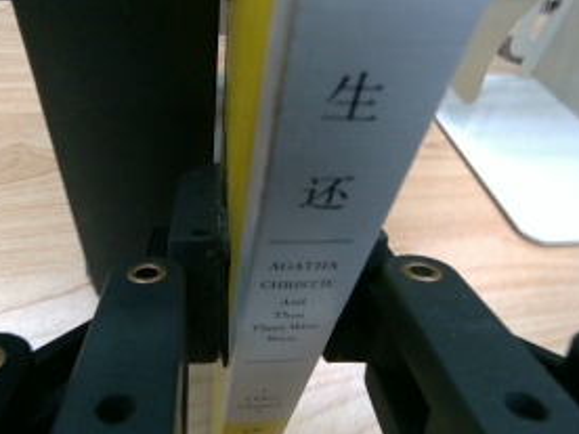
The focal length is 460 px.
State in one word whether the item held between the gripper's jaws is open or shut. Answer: Shut
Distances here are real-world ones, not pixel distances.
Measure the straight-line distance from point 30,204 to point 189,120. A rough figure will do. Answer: Roughly 11 cm.
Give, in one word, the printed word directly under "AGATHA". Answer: Christie
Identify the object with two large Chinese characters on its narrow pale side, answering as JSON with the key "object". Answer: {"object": "book"}
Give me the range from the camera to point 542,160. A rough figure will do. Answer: Roughly 24 cm.
